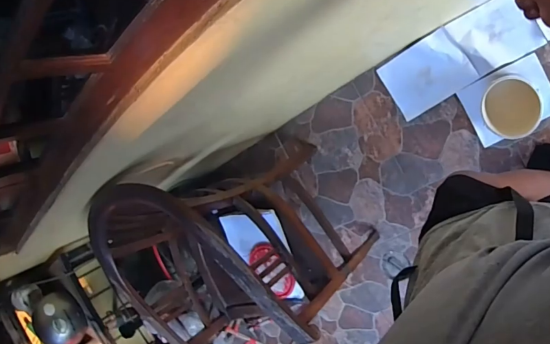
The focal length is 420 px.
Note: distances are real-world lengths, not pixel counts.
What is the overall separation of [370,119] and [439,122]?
0.828ft

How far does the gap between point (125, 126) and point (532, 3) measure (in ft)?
2.26

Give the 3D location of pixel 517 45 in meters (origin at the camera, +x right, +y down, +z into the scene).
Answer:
(0.753, -0.406, 1.134)

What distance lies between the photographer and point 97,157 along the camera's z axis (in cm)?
88.1

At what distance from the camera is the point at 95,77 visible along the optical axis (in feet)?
1.89

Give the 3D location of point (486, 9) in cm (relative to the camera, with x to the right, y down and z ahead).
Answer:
(65.9, -53.0, 116.1)

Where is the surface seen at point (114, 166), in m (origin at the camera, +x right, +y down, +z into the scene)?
(-0.395, -0.005, 0.970)

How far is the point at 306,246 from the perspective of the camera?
124.6 centimetres

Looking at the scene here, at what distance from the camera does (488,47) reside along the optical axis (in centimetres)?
118.7

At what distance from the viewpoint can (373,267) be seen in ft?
5.40

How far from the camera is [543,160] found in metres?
1.17

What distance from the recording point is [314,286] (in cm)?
120.0

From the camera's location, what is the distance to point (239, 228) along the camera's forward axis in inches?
53.23

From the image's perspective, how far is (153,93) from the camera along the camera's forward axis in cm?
67.0

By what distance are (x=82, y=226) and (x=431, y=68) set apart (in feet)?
4.09
